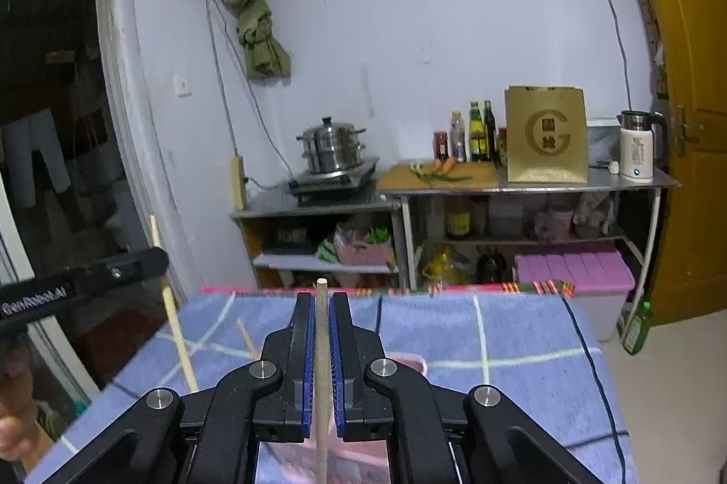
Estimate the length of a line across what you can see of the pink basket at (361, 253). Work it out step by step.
Actual span ≈ 22.9 cm
Edges: (336, 253), (394, 253)
Span in pixels = 394 − 336 = 58 px
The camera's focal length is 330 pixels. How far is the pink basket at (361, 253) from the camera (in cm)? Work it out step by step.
Depth = focal length × actual span ÷ span in pixels = 330 × 22.9 ÷ 58 = 130.3 cm
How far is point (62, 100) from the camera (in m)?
2.18
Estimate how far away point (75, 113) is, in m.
2.38
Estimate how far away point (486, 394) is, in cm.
6.2
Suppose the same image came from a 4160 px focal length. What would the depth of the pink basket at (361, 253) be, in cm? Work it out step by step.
Depth = focal length × actual span ÷ span in pixels = 4160 × 22.9 ÷ 58 = 1642.5 cm
